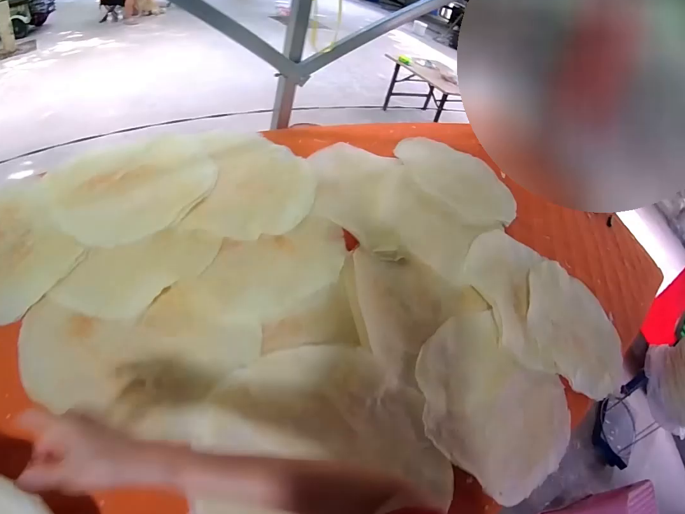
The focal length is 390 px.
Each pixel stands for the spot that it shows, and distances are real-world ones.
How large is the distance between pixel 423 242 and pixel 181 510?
2.252 feet

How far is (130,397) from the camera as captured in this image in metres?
0.440

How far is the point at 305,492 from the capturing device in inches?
10.16

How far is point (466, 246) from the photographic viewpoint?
89.3 centimetres

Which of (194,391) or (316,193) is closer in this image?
(194,391)

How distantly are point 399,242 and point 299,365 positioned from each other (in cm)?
37.3

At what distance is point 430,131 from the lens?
1315 millimetres

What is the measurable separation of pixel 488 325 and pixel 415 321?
17.4 centimetres

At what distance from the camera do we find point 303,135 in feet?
3.346

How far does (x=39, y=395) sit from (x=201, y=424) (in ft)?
0.776

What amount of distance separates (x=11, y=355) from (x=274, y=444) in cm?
40.6

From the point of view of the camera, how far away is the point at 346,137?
1092 millimetres

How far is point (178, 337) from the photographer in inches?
20.62

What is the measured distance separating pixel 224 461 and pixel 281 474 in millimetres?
44

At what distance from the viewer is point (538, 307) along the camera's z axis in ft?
2.802

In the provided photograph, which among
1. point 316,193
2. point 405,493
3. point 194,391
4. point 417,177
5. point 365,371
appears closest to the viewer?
point 405,493

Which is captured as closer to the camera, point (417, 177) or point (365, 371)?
point (365, 371)

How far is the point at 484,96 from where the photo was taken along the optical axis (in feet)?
2.844

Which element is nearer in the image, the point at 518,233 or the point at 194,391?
the point at 194,391

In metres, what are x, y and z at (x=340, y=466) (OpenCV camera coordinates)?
(0.005, 0.158, 0.269)

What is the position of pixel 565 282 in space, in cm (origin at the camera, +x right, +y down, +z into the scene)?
(64.0, 5.2, 97.7)

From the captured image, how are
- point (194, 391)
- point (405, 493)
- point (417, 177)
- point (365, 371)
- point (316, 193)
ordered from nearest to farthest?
point (405, 493), point (194, 391), point (365, 371), point (316, 193), point (417, 177)

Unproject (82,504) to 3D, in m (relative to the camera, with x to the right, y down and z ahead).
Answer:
(-0.303, 0.304, 0.327)
